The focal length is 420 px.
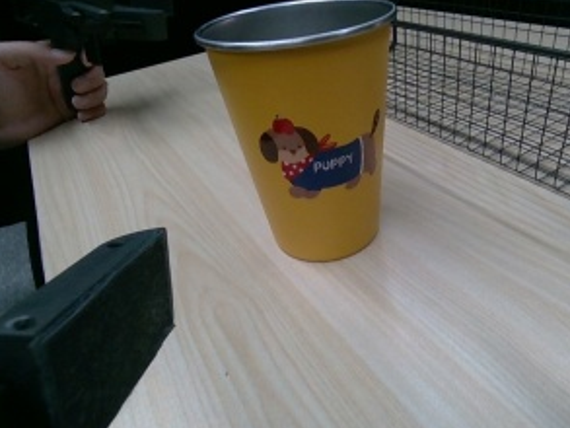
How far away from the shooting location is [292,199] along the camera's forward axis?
193mm

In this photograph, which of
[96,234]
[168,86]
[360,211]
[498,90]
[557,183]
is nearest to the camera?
[360,211]

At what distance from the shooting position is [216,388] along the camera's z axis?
0.169 m

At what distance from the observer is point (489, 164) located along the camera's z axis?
0.266 meters

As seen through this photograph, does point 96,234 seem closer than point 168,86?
Yes

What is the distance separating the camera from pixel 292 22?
0.708 ft

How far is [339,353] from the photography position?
0.562ft

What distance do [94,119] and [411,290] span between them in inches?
15.38

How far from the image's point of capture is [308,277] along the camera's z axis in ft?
0.690

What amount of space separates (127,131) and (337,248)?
0.285 m

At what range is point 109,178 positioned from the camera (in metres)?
0.338

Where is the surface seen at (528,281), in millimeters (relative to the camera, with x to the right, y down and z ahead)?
(111, 31, 182)

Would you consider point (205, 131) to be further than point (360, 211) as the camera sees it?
Yes

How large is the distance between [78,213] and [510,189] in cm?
28.1

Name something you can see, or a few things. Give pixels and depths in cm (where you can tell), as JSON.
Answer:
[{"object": "cup", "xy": [308, 131], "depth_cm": 16.9}, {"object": "basket wall", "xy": [541, 94]}]

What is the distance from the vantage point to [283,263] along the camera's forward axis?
0.222 meters

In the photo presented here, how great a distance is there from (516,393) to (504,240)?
0.087 m

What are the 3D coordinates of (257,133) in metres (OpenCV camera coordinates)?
(-0.011, -0.033, 0.177)
